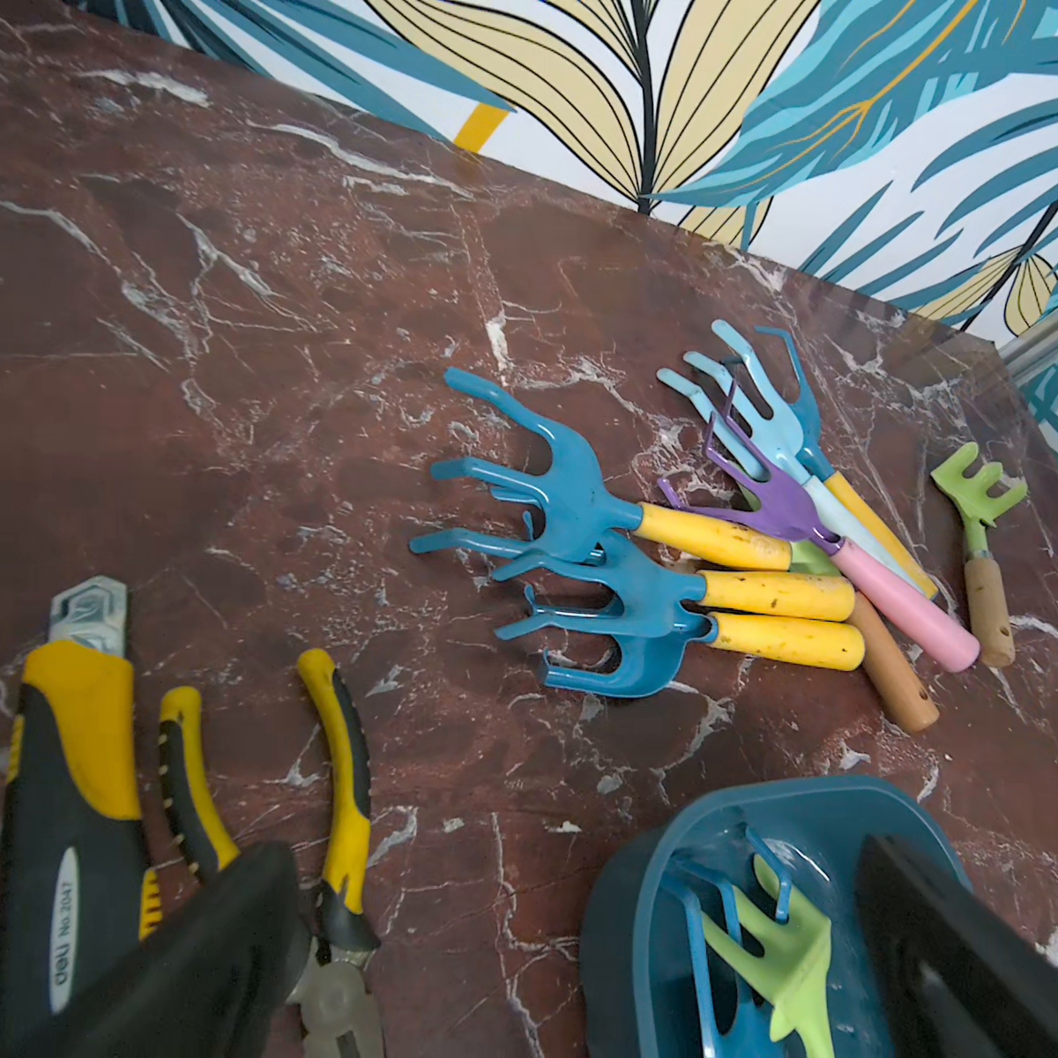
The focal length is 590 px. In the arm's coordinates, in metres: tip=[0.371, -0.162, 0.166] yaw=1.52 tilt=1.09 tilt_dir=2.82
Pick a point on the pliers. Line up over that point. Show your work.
Pliers: pixel (327, 972)
Going straight down, the gripper lands at: (378, 893)
Error right in the picture ≈ -0.015 m
Error up in the picture ≈ -0.021 m
Picture right, in the arm's axes = (cos(yaw), sin(yaw)) = (cos(1.52), sin(1.52)) = (0.051, 0.999)
Picture up, in the arm's axes = (-sin(yaw), cos(yaw)) = (-0.999, 0.051)
Move = error right × picture right + error up × picture up = -0.015 × (0.051, 0.999) + (-0.021) × (-0.999, 0.051) = (0.020, -0.016) m
Target = tip + move = (0.371, -0.162) + (0.020, -0.016) = (0.391, -0.178) m
Distance to move = √(0.020² + (-0.016)²) = 0.026 m
Already lined up (within 0.02 m)? 0.026 ≥ 0.02, so no
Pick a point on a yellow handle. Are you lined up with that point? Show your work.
Yellow handle: pixel (821, 644)
Going straight down, the gripper lands at: (378, 893)
Error right in the picture ≈ 0.217 m
Error up in the picture ≈ 0.115 m
Picture right, in the arm's axes = (cos(yaw), sin(yaw)) = (cos(1.52), sin(1.52)) = (0.051, 0.999)
Picture up, in the arm's axes = (-sin(yaw), cos(yaw)) = (-0.999, 0.051)
Move = error right × picture right + error up × picture up = 0.217 × (0.051, 0.999) + 0.115 × (-0.999, 0.051) = (-0.104, 0.223) m
Target = tip + move = (0.371, -0.162) + (-0.104, 0.223) = (0.267, 0.061) m
Distance to move = √((-0.104)² + 0.223²) = 0.246 m
Lined up (within 0.02 m)? 0.246 ≥ 0.02, so no
